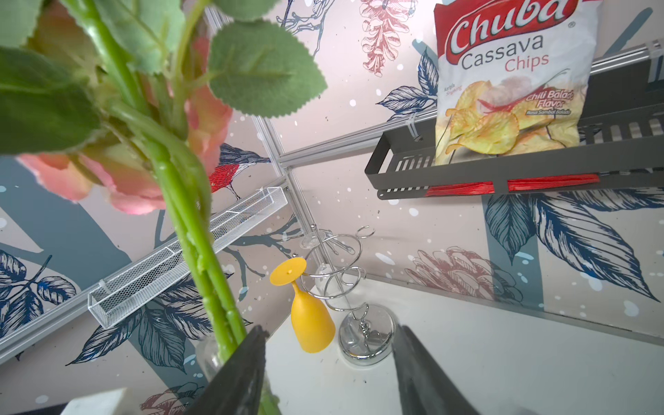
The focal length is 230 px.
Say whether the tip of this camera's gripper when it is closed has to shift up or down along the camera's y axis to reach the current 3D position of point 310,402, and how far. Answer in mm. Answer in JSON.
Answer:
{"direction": "down", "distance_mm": 340}

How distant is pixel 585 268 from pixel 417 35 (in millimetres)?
502

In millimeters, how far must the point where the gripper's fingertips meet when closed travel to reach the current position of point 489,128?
326

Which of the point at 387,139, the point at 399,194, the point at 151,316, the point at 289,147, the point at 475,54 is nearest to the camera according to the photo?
the point at 475,54

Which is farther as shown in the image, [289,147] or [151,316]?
[289,147]

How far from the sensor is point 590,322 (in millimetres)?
442

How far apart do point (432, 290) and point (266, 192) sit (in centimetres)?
54.4

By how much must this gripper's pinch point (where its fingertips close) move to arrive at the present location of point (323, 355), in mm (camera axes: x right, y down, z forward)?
(-16, 297, 480)

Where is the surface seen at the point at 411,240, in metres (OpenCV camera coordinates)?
(0.223, 0.092, 0.642)

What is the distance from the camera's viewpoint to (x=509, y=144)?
11.09 inches

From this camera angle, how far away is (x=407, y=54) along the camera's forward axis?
0.445 m

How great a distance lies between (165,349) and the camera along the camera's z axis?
0.565m

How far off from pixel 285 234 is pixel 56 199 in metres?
0.536

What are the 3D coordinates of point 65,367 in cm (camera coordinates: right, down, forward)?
(-51.4, 29.4, 45.0)

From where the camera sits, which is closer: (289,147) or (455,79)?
(455,79)

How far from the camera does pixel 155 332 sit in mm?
551

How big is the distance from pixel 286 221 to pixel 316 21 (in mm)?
546

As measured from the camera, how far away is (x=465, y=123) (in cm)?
33.6

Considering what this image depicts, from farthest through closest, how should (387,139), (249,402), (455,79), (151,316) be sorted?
(151,316), (387,139), (455,79), (249,402)

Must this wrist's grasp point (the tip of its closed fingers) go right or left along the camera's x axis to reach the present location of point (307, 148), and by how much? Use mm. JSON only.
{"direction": "left", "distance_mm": 66}

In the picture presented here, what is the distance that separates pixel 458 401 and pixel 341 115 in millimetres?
586

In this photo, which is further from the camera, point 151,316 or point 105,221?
point 151,316

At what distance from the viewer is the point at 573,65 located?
253 mm

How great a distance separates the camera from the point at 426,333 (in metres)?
0.527

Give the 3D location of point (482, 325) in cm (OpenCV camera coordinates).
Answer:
(32.7, 24.1, 49.7)

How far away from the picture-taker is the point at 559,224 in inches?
16.60

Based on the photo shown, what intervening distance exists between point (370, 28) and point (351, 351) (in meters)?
0.650
